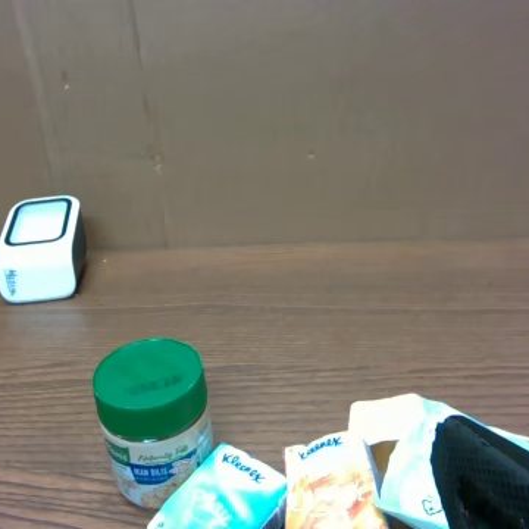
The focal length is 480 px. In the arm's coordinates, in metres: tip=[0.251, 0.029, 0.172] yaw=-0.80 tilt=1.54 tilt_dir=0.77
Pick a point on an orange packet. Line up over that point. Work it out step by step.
Orange packet: at (331, 476)
Where the gripper would land: below the picture
Offset right in the picture ≈ 0.053 m
Offset up in the picture ≈ 0.114 m
Picture right, in the arm's axes = (cos(yaw), sin(yaw)) = (cos(-0.80), sin(-0.80)) = (0.697, -0.717)
Picture up, in the arm's axes = (-sin(yaw), cos(yaw)) = (0.717, 0.697)
Move = offset right * picture right + offset up * picture up = 0.053 * (0.697, -0.717) + 0.114 * (0.717, 0.697) = (0.119, 0.041) m
Target = tip + move = (0.251, 0.029) + (0.119, 0.041) = (0.370, 0.070) m
Distance to move = sqrt(0.119^2 + 0.041^2) = 0.126 m
Lined up to begin with (within 0.02 m)? 0.126 >= 0.02, so no
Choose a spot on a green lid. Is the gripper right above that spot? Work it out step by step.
Green lid: at (150, 394)
Where the gripper would land: below the picture
Offset right in the picture ≈ -0.041 m
Offset up in the picture ≈ 0.130 m
Picture right, in the arm's axes = (cos(yaw), sin(yaw)) = (cos(-0.80), sin(-0.80)) = (0.697, -0.717)
Picture up, in the arm's axes = (-sin(yaw), cos(yaw)) = (0.717, 0.697)
Move = offset right * picture right + offset up * picture up = -0.041 * (0.697, -0.717) + 0.130 * (0.717, 0.697) = (0.065, 0.120) m
Target = tip + move = (0.251, 0.029) + (0.065, 0.120) = (0.316, 0.149) m
Distance to move = sqrt(0.065^2 + 0.120^2) = 0.136 m
Lined up (within 0.02 m)? 0.136 >= 0.02, so no
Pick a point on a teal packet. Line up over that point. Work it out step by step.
Teal packet: at (232, 492)
Where the gripper would land: below the picture
Offset right in the picture ≈ -0.001 m
Offset up in the picture ≈ 0.110 m
Picture right, in the arm's axes = (cos(yaw), sin(yaw)) = (cos(-0.80), sin(-0.80)) = (0.697, -0.717)
Picture up, in the arm's axes = (-sin(yaw), cos(yaw)) = (0.717, 0.697)
Move = offset right * picture right + offset up * picture up = -0.001 * (0.697, -0.717) + 0.110 * (0.717, 0.697) = (0.078, 0.077) m
Target = tip + move = (0.251, 0.029) + (0.078, 0.077) = (0.329, 0.106) m
Distance to move = sqrt(0.078^2 + 0.077^2) = 0.110 m
Lined up to begin with (within 0.02 m)? 0.110 >= 0.02, so no
